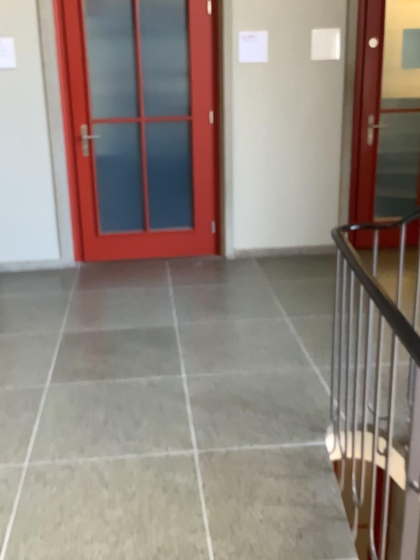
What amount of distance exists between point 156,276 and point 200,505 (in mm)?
2634

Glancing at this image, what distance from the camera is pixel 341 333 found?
2373mm

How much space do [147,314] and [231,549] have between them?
216 cm

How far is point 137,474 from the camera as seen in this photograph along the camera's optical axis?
2681mm

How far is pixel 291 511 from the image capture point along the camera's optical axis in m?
2.46

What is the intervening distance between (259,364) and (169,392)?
55 cm

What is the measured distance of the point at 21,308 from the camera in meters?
4.40

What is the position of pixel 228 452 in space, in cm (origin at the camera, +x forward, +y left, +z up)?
(282, -8, -71)

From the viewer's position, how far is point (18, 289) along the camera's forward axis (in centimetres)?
476

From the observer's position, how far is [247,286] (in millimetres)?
4727

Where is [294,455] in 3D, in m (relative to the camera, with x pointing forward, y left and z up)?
(2.80, -0.34, -0.71)

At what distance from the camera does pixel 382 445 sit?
206 centimetres

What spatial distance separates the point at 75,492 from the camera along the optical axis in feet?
8.45

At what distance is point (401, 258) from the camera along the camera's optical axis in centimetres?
326

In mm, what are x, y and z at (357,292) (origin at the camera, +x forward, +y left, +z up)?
(2329, -502, -43)

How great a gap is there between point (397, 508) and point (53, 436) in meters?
1.63
